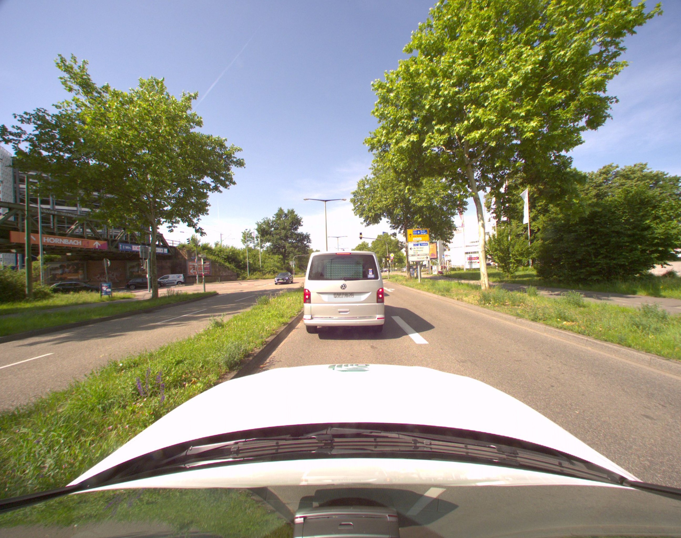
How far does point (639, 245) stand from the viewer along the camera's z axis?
12.5 metres

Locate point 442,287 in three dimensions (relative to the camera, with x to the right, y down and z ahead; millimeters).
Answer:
(5574, 1138, 14551)

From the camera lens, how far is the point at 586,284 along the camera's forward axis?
1412 cm

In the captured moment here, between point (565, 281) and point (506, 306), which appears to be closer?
point (506, 306)

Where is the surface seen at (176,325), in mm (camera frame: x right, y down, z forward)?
(-5325, 1811, 8026)

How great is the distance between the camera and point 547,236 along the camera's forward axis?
53.5 ft

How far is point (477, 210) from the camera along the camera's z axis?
12.2m

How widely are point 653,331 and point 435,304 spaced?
627cm

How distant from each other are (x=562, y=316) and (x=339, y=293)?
5660 millimetres

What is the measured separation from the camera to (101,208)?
16445 mm

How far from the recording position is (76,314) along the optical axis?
37.1ft

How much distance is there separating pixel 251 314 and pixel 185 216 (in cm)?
1504

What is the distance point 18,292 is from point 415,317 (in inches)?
977

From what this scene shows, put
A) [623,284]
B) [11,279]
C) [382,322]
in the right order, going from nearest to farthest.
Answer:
[382,322]
[623,284]
[11,279]

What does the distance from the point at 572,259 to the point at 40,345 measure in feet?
71.5

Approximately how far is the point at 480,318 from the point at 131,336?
978 cm

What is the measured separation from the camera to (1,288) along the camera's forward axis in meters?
15.8

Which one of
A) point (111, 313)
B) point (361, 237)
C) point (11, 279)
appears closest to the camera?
point (111, 313)

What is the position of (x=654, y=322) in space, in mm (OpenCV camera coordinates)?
(6831, 1205, 5633)

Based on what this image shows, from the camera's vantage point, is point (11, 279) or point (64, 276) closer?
point (11, 279)

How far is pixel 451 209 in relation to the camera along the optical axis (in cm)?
2469

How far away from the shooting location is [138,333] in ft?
23.5

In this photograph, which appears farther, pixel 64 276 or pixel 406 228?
pixel 64 276
